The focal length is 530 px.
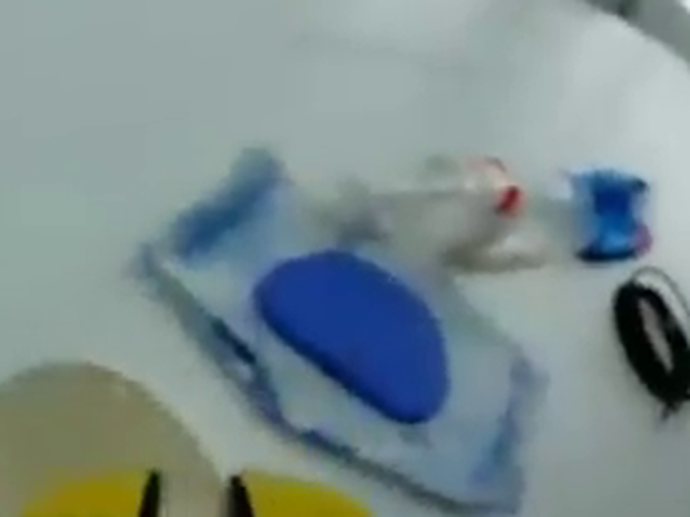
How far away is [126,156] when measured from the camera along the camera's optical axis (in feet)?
0.93

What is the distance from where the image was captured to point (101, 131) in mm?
287

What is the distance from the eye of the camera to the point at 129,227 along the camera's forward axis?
0.833 feet

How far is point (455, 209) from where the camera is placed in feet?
0.99

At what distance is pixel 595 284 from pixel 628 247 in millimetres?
78

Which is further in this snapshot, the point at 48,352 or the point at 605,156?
the point at 605,156

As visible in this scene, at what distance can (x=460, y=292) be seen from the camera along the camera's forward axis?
0.31 m

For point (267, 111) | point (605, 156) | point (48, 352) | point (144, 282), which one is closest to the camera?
point (48, 352)

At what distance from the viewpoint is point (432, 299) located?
298 mm

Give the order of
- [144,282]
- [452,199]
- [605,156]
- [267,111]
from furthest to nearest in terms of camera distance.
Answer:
[605,156]
[267,111]
[452,199]
[144,282]

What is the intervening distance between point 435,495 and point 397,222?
150 mm

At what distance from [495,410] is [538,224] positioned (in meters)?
0.17

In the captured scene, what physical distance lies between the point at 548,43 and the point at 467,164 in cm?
63.1

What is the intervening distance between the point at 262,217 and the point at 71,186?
10.4 cm

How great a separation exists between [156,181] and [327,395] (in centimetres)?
14.9

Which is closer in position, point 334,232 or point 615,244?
point 334,232

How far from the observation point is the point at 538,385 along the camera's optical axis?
1.000 ft

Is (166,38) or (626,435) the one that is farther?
(166,38)

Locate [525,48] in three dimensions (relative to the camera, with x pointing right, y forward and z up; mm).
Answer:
(283, 716, 296)

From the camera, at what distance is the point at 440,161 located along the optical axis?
1.044 ft

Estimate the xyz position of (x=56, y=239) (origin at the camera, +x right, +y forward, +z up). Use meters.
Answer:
(-0.138, 0.231, 0.009)

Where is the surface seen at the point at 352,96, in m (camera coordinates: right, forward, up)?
(0.010, 0.419, 0.129)

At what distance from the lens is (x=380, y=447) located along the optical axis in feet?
0.75
